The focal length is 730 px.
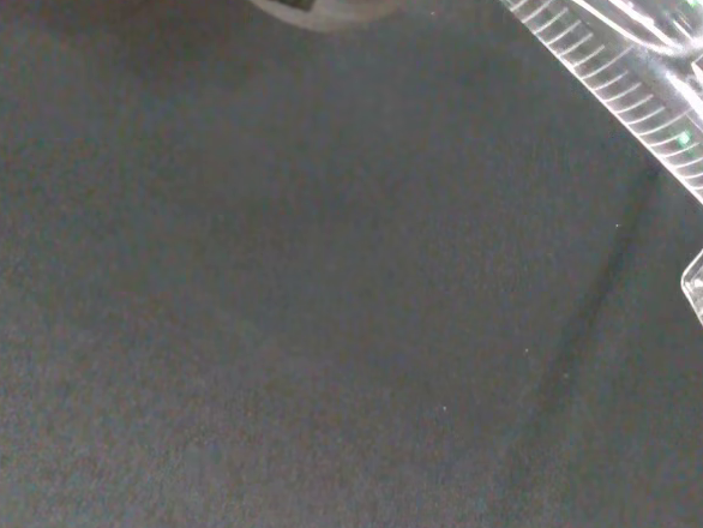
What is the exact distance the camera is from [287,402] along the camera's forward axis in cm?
25.9

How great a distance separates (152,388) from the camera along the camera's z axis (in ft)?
0.827

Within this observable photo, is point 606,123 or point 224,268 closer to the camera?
point 224,268

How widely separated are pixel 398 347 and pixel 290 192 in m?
0.068

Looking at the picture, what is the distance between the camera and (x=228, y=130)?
25.8cm

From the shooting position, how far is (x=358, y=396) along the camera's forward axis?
10.34 inches

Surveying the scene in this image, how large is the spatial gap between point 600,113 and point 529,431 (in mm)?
122

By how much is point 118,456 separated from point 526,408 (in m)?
0.146

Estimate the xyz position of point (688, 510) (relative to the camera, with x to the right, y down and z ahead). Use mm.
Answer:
(127, 93, 280)

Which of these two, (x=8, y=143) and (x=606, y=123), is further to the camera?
(x=606, y=123)

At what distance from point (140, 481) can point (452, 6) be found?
20.2 cm

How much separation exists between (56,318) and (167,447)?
5.8 centimetres

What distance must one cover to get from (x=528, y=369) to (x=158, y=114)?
161mm

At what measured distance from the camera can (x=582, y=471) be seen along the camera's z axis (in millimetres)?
274

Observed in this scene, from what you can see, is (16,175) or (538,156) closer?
(16,175)

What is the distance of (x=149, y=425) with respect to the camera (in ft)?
0.826

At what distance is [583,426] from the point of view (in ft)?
0.901

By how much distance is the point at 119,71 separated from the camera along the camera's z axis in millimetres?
253

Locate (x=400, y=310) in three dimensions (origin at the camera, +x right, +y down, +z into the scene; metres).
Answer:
(0.018, 0.017, 0.265)

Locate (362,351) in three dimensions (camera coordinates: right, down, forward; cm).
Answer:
(0.4, 3.1, 26.3)

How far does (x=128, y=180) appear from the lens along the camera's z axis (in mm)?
253
